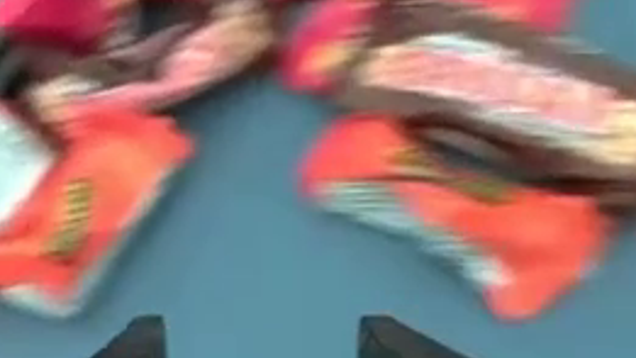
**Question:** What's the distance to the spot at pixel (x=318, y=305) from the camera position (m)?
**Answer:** 0.215 metres.

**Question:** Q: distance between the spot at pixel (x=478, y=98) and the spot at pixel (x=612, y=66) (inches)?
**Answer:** 1.3 inches.

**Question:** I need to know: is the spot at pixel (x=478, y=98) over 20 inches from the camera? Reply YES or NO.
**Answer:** NO.

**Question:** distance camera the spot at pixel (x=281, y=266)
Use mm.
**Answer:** 222 millimetres.

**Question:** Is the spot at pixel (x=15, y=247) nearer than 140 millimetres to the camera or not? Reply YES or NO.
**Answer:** NO.

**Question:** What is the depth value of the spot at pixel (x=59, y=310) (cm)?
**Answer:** 21.1 centimetres.

